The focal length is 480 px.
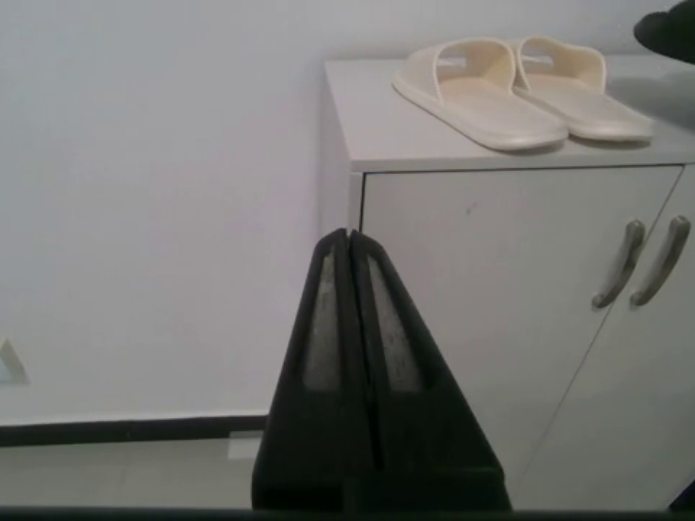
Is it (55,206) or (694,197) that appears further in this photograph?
(55,206)

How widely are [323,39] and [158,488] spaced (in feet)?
2.371

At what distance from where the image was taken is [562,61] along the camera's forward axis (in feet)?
1.260

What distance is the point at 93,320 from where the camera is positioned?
0.638 meters

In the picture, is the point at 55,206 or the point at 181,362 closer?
the point at 55,206

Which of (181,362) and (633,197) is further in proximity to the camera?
(181,362)

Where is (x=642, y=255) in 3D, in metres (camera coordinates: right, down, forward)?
(0.224, -0.004, 0.377)

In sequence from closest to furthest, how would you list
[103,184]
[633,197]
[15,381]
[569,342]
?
[633,197]
[569,342]
[103,184]
[15,381]

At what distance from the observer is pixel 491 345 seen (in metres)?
0.414

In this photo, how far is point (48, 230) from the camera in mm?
549

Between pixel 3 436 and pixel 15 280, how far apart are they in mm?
358

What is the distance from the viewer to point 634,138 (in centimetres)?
31.6

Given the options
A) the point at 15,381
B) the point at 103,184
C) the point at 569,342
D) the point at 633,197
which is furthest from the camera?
the point at 15,381

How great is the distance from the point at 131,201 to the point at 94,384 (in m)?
0.349

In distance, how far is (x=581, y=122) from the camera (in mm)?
320

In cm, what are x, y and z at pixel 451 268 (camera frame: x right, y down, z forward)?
(7.4, 0.6, 35.1)

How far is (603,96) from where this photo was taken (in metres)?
0.359

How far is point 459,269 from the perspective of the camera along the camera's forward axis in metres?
0.354

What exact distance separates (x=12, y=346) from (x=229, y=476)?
15.79 inches

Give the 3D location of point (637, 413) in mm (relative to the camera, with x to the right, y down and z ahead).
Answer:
(303, 161, 514)

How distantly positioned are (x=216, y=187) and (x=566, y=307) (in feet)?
1.278

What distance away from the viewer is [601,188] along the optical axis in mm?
333

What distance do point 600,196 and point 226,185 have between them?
386 millimetres
